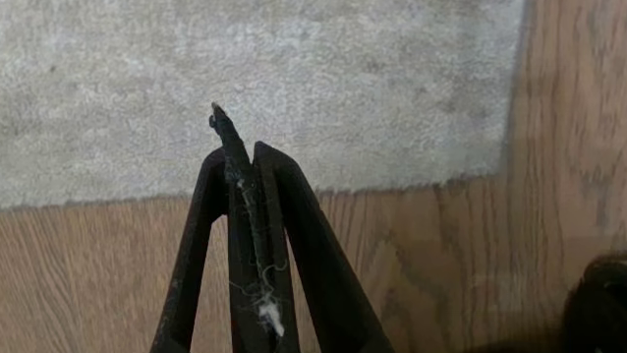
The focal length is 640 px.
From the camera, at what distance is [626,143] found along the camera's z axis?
54.5 cm

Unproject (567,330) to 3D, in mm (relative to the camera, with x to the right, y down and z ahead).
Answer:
(216, 135, 601)

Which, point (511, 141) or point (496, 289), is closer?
point (511, 141)

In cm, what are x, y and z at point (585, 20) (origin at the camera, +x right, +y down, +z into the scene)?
(18.9, -11.1, 49.9)

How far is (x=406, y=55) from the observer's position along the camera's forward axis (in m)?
0.47

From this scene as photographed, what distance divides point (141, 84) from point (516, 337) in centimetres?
40.5

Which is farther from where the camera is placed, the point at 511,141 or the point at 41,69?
the point at 511,141

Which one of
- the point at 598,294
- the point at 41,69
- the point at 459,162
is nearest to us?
the point at 41,69

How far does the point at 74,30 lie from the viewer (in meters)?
0.43

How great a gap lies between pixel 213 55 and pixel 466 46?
176 mm

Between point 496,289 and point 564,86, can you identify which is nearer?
point 564,86

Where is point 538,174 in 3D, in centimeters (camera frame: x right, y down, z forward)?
(17.3, -0.1, 54.5)

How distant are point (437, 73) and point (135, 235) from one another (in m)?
0.26

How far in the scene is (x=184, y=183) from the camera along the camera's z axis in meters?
0.49

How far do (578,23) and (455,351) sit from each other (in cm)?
29.7

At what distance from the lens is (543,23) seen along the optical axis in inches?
19.50

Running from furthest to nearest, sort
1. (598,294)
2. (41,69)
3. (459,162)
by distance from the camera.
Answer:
(598,294) → (459,162) → (41,69)

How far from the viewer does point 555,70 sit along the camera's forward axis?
0.51m

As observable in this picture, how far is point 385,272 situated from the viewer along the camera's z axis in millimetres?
564

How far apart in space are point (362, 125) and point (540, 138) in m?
0.15

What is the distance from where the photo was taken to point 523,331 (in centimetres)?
61.1

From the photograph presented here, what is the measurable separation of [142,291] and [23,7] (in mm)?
252

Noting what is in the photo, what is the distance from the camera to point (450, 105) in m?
0.49
